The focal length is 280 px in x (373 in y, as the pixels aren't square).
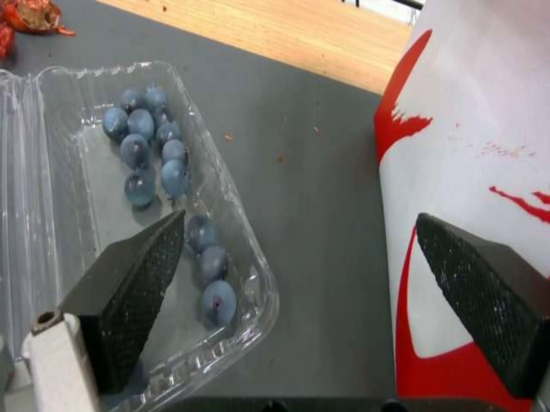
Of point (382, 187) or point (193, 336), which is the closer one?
point (193, 336)

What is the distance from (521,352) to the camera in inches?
2.77

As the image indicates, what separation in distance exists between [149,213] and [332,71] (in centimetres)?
26.3

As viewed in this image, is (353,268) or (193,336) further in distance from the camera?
(353,268)

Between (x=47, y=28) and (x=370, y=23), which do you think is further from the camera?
(x=370, y=23)

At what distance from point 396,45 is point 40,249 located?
19.20 inches

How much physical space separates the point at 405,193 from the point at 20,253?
0.244m

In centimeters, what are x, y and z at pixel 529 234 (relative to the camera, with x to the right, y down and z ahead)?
(9.1, 0.7, 9.9)

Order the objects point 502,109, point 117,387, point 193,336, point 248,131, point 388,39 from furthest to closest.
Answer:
point 388,39
point 248,131
point 193,336
point 502,109
point 117,387

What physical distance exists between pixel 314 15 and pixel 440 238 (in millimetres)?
412

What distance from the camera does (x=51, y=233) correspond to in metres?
0.172

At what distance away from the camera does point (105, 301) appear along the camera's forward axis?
0.228ft

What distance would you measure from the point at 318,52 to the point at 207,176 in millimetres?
238

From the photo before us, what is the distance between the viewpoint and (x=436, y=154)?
0.162 meters

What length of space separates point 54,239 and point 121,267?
129 millimetres

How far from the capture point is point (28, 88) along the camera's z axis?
22.9cm

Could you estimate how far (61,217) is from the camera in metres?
0.179

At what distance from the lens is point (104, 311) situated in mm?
67

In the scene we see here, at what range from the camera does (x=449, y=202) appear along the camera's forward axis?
143 millimetres

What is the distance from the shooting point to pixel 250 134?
259 millimetres

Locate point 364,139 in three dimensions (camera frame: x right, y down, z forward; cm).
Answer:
(9.1, -5.4, 29.0)

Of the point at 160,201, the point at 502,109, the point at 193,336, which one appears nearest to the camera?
the point at 502,109

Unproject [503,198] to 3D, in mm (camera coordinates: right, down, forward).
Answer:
(92, -3, 112)
